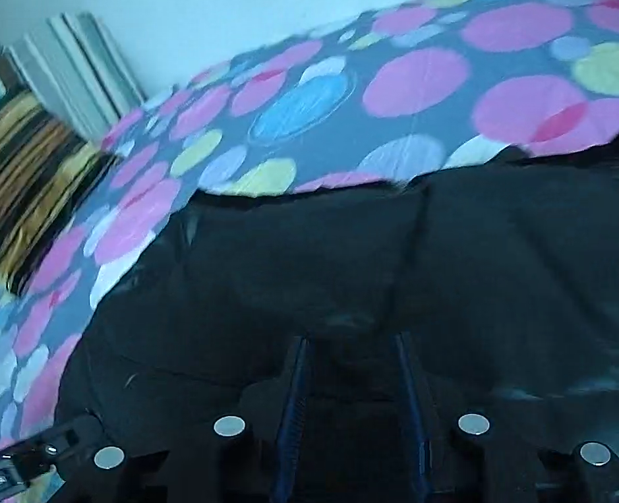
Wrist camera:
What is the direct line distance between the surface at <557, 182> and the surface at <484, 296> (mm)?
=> 80 mm
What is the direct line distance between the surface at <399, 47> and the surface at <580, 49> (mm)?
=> 255 mm
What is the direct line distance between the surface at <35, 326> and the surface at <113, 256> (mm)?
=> 187 mm
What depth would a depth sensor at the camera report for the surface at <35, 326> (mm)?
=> 511 mm
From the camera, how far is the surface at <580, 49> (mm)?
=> 326 mm
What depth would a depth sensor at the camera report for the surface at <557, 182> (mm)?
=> 181 mm
